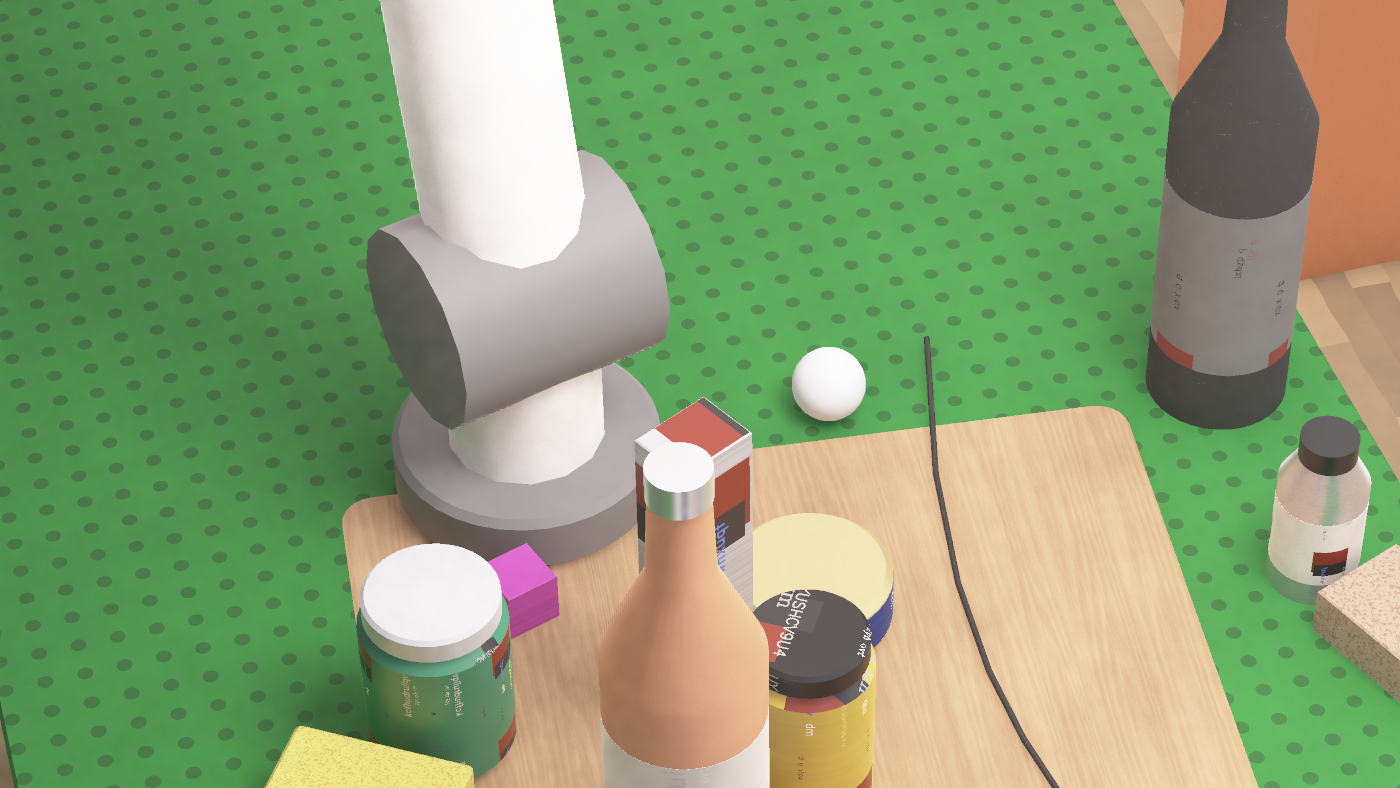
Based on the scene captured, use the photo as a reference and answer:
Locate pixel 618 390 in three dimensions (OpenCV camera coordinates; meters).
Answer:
(-0.043, -0.002, 2.043)

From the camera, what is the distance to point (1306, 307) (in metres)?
3.29

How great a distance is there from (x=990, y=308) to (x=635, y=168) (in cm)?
23.4

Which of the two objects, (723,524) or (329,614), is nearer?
(723,524)

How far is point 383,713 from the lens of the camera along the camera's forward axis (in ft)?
6.11

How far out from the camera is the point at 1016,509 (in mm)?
2024

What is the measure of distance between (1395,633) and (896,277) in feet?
1.26

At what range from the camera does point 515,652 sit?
77.00 inches

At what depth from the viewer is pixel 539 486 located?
1992 millimetres

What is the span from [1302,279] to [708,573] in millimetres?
1738

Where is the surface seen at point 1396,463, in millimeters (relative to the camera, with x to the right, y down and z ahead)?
(570, 57, 3150)

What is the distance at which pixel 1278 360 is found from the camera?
2.05 m

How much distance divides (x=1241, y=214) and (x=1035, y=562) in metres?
0.21

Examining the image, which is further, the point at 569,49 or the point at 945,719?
the point at 569,49

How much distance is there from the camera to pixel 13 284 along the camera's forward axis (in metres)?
2.16

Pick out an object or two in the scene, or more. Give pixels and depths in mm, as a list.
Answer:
- jar [819, 691]: 1781 mm
- bottle [1318, 510]: 1925 mm

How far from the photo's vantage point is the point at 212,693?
1939mm

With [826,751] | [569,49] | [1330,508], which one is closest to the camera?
[826,751]
